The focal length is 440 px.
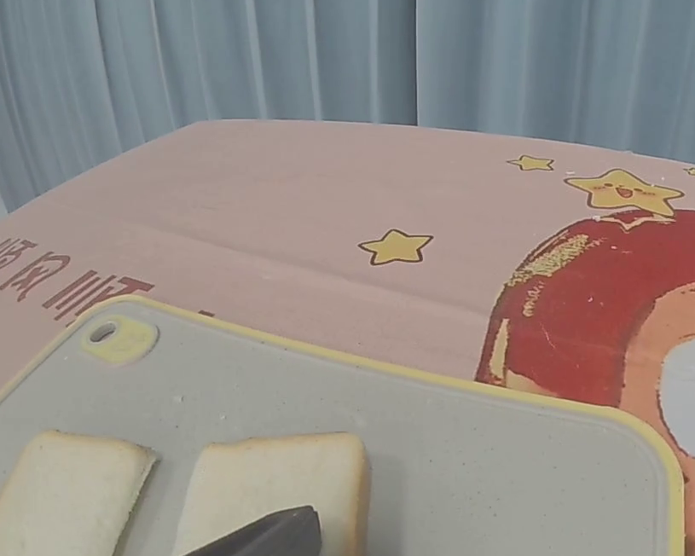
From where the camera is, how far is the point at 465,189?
28.2 centimetres

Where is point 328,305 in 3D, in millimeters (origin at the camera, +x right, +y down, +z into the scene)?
(-8, 12, 196)

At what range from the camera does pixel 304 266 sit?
0.746 feet

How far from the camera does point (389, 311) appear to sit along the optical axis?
18.4 centimetres

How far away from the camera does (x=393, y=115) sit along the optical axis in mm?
970

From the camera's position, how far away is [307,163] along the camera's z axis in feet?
1.20

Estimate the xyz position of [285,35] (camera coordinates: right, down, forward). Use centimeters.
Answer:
(-18.3, -57.8, 106.1)

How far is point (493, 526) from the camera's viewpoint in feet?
0.32

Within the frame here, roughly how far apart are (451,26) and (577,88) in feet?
0.91

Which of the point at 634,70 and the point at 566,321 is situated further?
the point at 634,70

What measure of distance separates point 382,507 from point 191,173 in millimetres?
351

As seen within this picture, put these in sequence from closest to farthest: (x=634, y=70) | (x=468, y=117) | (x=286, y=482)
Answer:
1. (x=286, y=482)
2. (x=634, y=70)
3. (x=468, y=117)

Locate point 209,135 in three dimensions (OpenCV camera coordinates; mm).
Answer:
(-161, -157, 515)

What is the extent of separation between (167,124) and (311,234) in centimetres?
143.1

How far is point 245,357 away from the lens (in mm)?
174

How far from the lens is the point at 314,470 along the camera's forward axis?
120 mm

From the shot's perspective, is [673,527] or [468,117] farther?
[468,117]

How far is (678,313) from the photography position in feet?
0.48

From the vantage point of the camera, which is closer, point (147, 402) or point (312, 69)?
point (147, 402)

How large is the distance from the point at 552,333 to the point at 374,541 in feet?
0.33

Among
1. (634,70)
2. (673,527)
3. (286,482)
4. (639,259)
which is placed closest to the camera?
(673,527)

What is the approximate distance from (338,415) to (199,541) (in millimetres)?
55

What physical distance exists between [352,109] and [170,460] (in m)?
1.00
